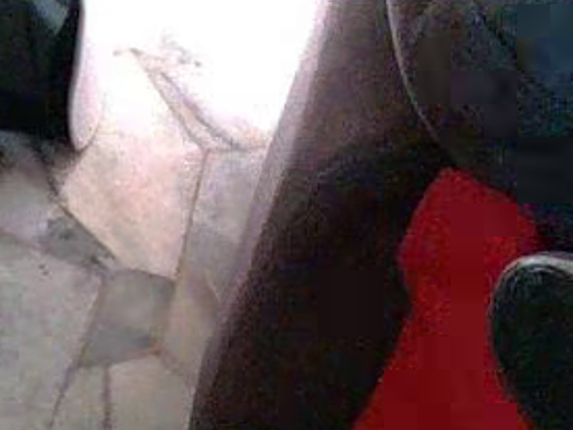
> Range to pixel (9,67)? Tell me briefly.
The depth is 0.81 m.
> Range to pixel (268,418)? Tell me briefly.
The depth is 0.35 m.
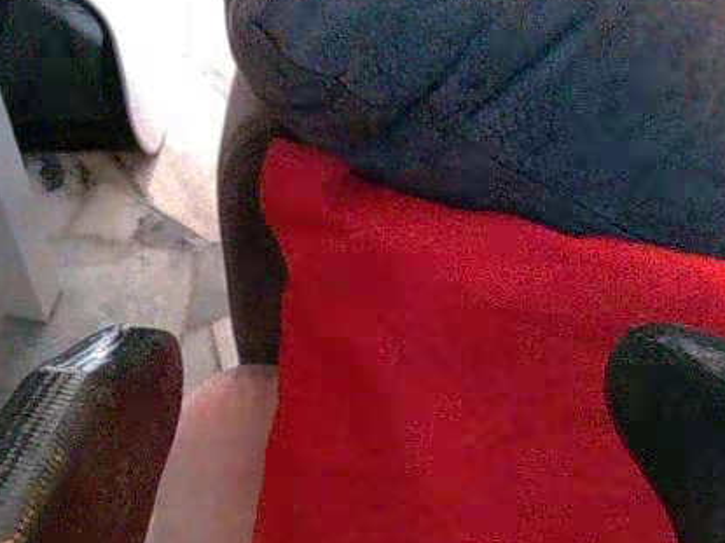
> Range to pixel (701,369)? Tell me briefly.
The depth is 0.08 m.
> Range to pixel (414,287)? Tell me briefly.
The depth is 0.22 m.
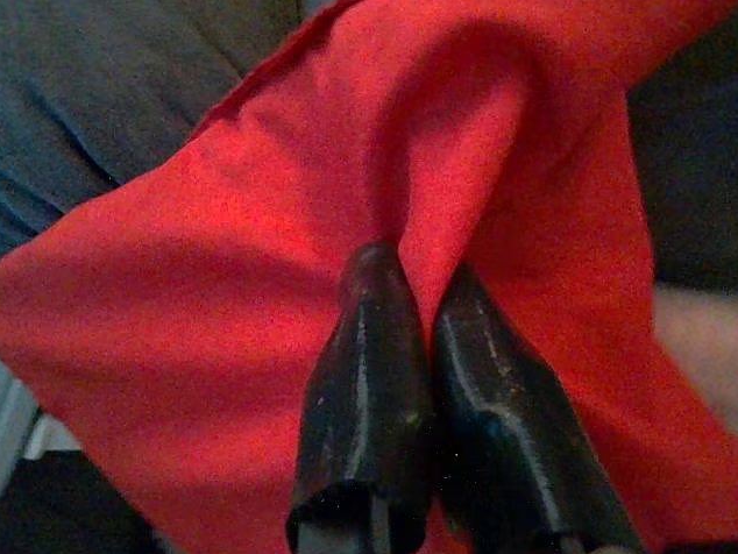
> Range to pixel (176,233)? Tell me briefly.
The depth is 0.11 m.
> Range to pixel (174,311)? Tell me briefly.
The depth is 0.12 m.
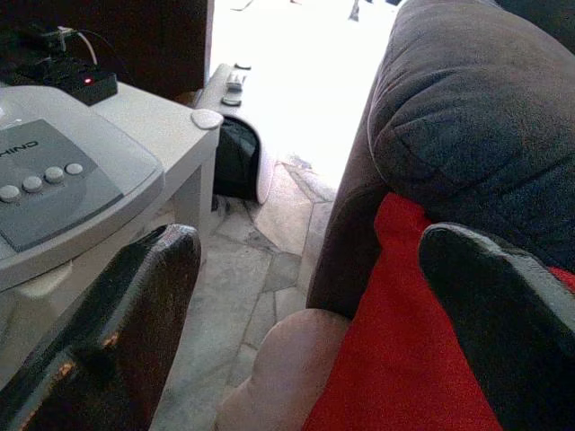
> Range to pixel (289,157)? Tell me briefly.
The depth is 1.09 m.
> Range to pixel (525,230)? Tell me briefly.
The depth is 0.21 m.
